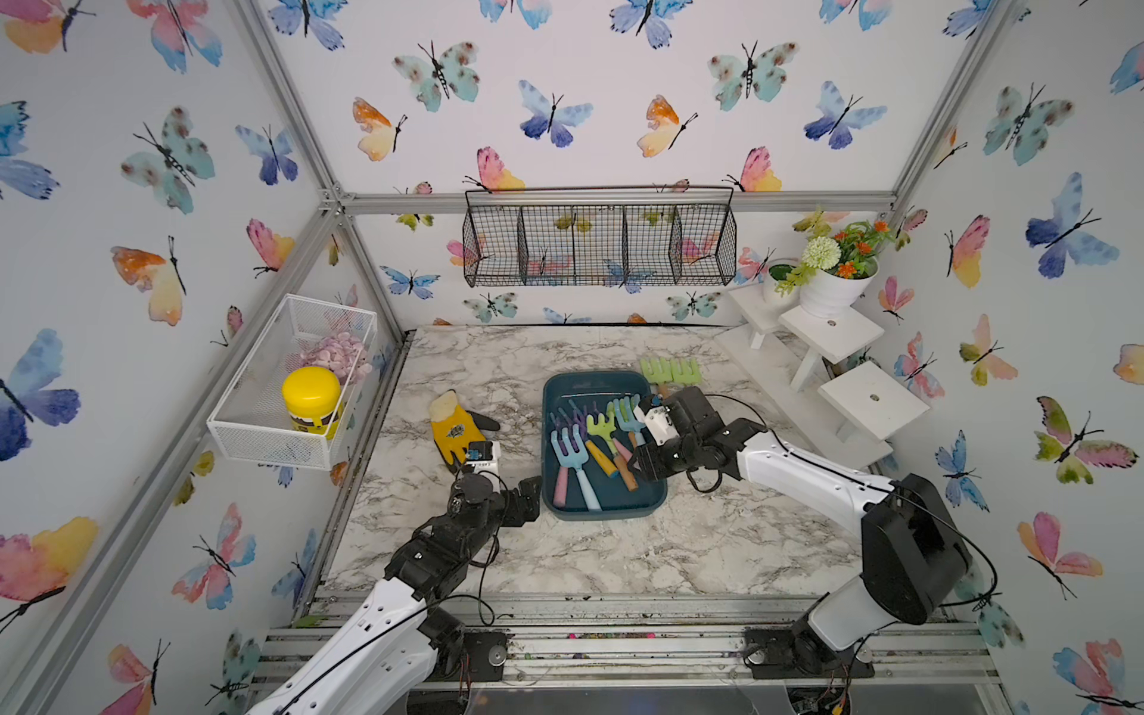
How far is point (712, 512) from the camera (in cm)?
92.0
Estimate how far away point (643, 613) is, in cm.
82.4
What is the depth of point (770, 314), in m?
1.050
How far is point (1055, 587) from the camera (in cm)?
63.7
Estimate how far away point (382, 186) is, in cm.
94.2
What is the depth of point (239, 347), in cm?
66.9
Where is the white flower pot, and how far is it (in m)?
(829, 294), 0.894 m
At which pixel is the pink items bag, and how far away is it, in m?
(344, 354), 0.705 m
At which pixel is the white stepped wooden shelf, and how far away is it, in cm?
(848, 412), 88.2 cm
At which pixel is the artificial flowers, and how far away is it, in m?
(852, 252), 0.843 m
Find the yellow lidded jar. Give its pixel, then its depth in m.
(311, 392), 0.645 m
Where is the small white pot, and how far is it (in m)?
(786, 299), 1.024 m
